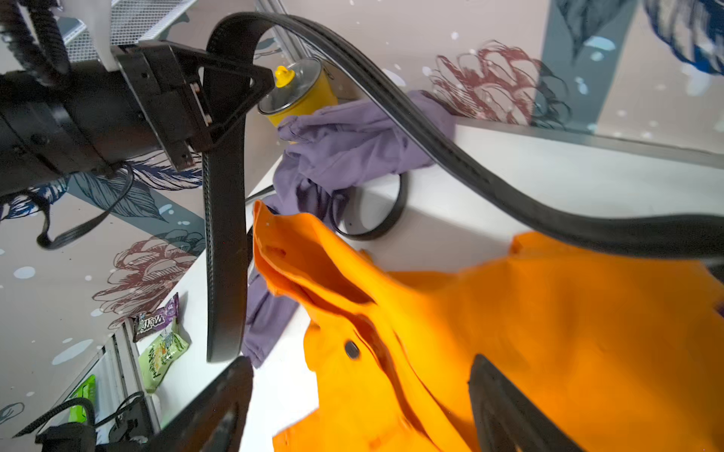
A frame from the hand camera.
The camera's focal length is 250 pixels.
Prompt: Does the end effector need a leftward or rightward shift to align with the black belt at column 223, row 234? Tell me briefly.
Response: Left, that's it.

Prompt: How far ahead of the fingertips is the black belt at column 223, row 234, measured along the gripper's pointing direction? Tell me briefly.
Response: 13.1 centimeters or so.

